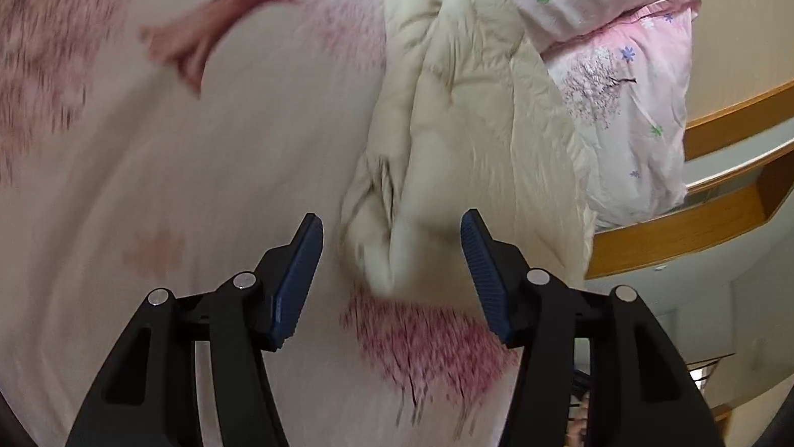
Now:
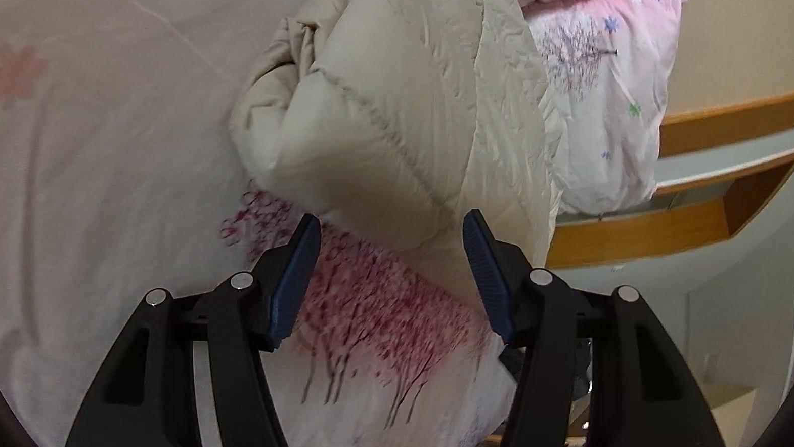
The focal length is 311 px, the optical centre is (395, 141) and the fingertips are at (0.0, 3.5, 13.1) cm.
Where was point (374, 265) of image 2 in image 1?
[441, 316]
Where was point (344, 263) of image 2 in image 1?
[421, 320]
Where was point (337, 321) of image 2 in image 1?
[418, 363]
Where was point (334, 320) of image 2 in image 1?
[416, 362]
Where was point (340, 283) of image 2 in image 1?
[419, 334]
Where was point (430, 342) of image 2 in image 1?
[487, 367]
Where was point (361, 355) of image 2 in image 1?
[435, 385]
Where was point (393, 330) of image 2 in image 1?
[457, 362]
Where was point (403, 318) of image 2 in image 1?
[465, 352]
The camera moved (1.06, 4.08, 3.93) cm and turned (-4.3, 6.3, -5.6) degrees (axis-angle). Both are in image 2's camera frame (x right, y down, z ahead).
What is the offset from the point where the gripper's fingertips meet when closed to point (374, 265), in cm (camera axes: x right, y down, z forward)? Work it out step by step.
Same point in image 1: (441, 316)
Lens distortion: too large to triangulate
Depth by eye ≈ 16.1 cm
Right of the camera ≈ -1.1 cm
Down from the camera ≈ 6.8 cm
Offset = (right, down, depth) - fingertips = (-1.1, 6.8, 16.1) - (0.0, 3.5, 13.1) = (-1.1, 3.3, 3.0) cm
Between the fingers? no
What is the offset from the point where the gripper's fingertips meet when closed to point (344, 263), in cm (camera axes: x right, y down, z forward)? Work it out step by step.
Same point in image 1: (421, 320)
Lens distortion: too large to triangulate
Depth by eye ≈ 14.1 cm
Right of the camera ≈ -2.4 cm
Down from the camera ≈ 5.9 cm
Offset = (right, down, depth) - fingertips = (-2.4, 5.9, 14.1) - (0.0, 3.5, 13.1) = (-2.4, 2.4, 1.0) cm
Between the fingers? no
